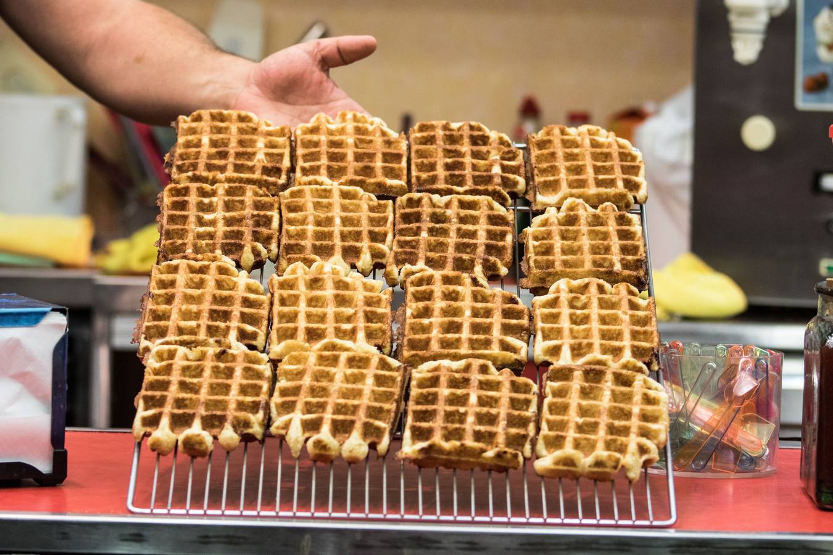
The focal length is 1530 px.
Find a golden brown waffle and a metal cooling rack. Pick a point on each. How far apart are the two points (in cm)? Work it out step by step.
Golden brown waffle: pixel (468, 417), depth ≈ 122.8 cm
Metal cooling rack: pixel (394, 476), depth ≈ 131.6 cm
Difference in the image plane ≈ 8.4 cm
Depth difference = 131.6 - 122.8 = 8.8 cm
Total distance = √(difference in the image plane² + depth difference²) = √(8.4² + 8.8²) = 12.2 cm
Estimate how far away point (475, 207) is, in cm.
139.6
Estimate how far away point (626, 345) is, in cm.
128.5
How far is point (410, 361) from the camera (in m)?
1.297
